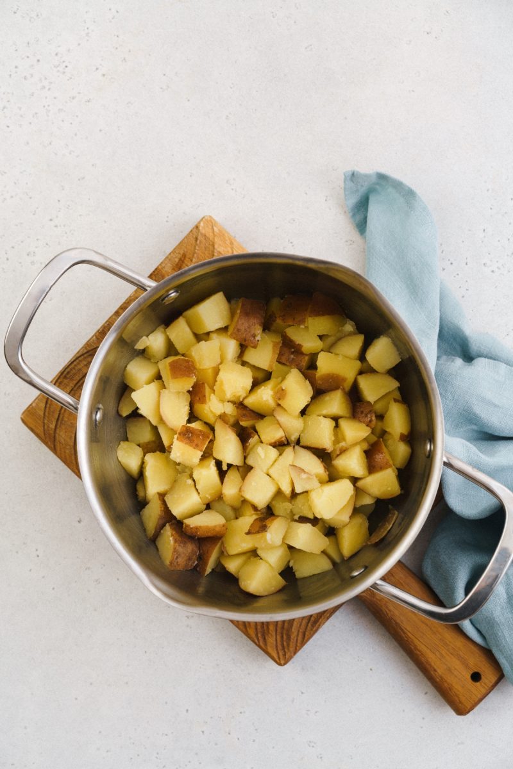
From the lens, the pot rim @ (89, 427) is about 20.6in away.
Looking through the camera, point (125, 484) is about 22.2in away.
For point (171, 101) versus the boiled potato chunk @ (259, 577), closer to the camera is the boiled potato chunk @ (259, 577).
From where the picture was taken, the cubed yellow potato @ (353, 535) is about 21.9in away.
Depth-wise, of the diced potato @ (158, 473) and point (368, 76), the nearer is the diced potato @ (158, 473).
